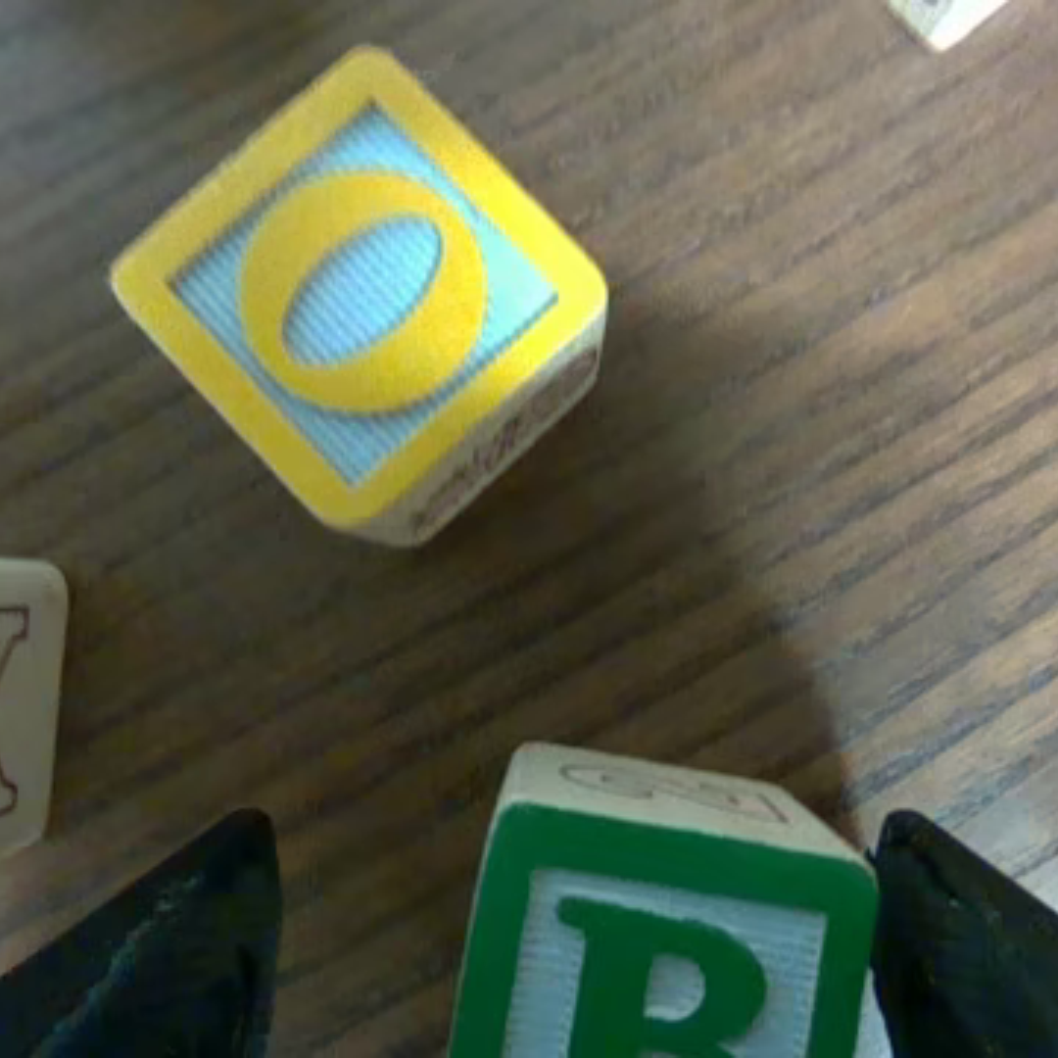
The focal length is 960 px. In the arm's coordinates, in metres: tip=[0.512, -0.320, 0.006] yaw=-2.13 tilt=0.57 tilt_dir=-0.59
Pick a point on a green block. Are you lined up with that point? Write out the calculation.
Green block: pixel (680, 897)
Where the gripper would land: (556, 868)
Offset right in the image ≈ 0.009 m
Offset up in the image ≈ 0.003 m
Image right, in the arm's axes = (cos(yaw), sin(yaw)) = (cos(-2.13), sin(-2.13)) = (-0.531, -0.848)
Image up, in the arm's axes = (-sin(yaw), cos(yaw)) = (0.848, -0.531)
Move = offset right × image right + offset up × image up = 0.009 × (-0.531, -0.848) + 0.003 × (0.848, -0.531) = (-0.002, -0.009) m
Target = tip + move = (0.512, -0.320) + (-0.002, -0.009) = (0.510, -0.329) m
Length of the move = √((-0.002)² + (-0.009)²) = 0.009 m
Lined up (within 0.02 m)? 0.009 < 0.02, so yes
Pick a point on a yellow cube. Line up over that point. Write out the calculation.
Yellow cube: pixel (360, 289)
Where the gripper would land: (556, 868)
Offset right in the image ≈ -0.016 m
Offset up in the image ≈ 0.050 m
Image right, in the arm's axes = (cos(yaw), sin(yaw)) = (cos(-2.13), sin(-2.13)) = (-0.531, -0.848)
Image up, in the arm's axes = (-sin(yaw), cos(yaw)) = (0.848, -0.531)
Move = offset right × image right + offset up × image up = -0.016 × (-0.531, -0.848) + 0.050 × (0.848, -0.531) = (0.051, -0.013) m
Target = tip + move = (0.512, -0.320) + (0.051, -0.013) = (0.563, -0.333) m
Length of the move = √(0.051² + (-0.013)²) = 0.053 m
Lined up before the move (within 0.02 m)? 0.053 ≥ 0.02, so no
